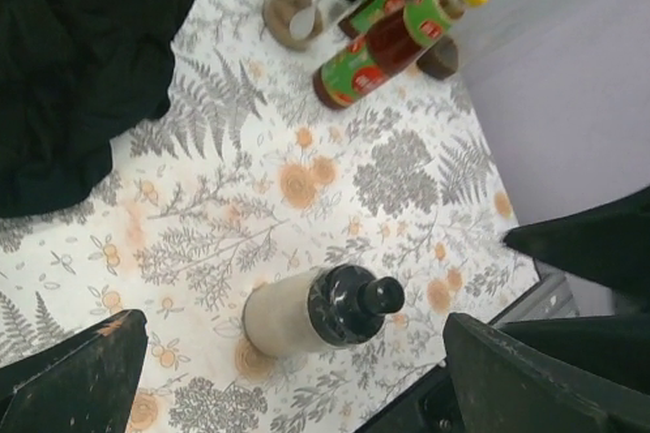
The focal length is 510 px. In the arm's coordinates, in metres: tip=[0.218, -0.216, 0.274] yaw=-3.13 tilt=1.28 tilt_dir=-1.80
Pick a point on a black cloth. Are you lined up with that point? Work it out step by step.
Black cloth: at (31, 52)
Going straight down, the gripper lands at: (62, 380)
Offset right in the image ≈ -0.063 m
Offset up in the image ≈ 0.188 m
Image right, in the arm's axes = (cos(yaw), sin(yaw)) = (cos(-3.13), sin(-3.13)) = (-1.000, -0.012)
Image up, in the arm's axes = (-sin(yaw), cos(yaw)) = (0.012, -1.000)
Move = offset right × image right + offset up × image up = -0.063 × (-1.000, -0.012) + 0.188 × (0.012, -1.000) = (0.065, -0.187) m
Goal = tip + move = (0.218, -0.216) + (0.065, -0.187) = (0.283, -0.403) m
Length of the move = √(0.065² + (-0.187)²) = 0.198 m
Lined up (within 0.02 m)? 0.198 ≥ 0.02, so no
